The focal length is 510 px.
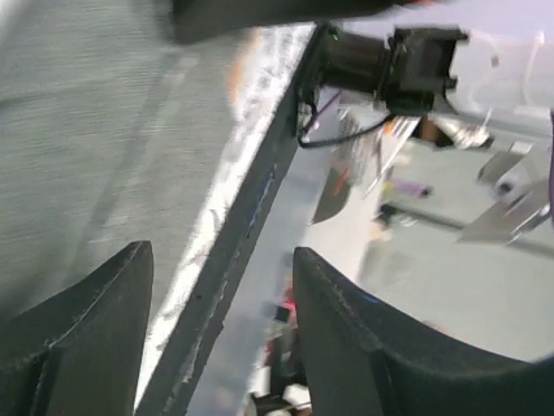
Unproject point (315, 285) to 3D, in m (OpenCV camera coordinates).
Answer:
(0.008, 0.016, 0.111)

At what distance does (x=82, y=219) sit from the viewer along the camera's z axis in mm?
149

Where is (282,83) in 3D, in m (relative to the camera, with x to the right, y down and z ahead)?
(0.004, -0.102, 0.418)

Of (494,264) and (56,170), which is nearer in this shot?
(56,170)

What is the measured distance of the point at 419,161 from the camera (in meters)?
3.270

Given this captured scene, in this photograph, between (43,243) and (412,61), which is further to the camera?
(412,61)

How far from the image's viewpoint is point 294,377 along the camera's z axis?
3.602 ft

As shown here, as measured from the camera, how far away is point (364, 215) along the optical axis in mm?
2419

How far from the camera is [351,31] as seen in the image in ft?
1.857

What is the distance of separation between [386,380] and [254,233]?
411mm

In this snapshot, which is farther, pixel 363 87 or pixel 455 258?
pixel 455 258

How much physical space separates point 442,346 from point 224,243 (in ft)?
0.997

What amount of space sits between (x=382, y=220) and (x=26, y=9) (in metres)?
3.063

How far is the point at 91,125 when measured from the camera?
0.461 feet

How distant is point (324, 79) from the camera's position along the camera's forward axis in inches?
21.66

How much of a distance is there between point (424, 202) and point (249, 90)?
2957 mm

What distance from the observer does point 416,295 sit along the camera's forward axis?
113.35 inches

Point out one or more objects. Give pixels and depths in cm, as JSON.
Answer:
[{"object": "napkin", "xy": [40, 137], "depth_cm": 12.2}]
